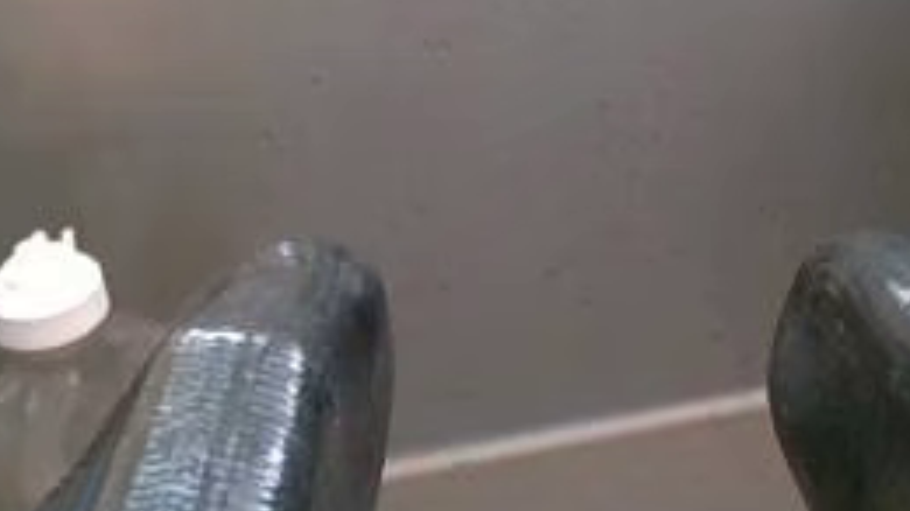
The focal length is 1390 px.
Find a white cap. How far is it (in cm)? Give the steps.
Position in the image: (47, 302)
Edges: (29, 234), (57, 346)
Size in pixels = √((57 − 29)² + (346 − 234)²) = 115 px
True size ≈ 2.9 cm
Depth = focal length × true size ÷ size in pixels = 1390 × 2.9 ÷ 115 = 35.1 cm
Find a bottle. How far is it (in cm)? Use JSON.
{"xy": [26, 432], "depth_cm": 33.7}
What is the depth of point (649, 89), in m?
0.443
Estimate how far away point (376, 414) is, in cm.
9.1
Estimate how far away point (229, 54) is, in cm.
41.0
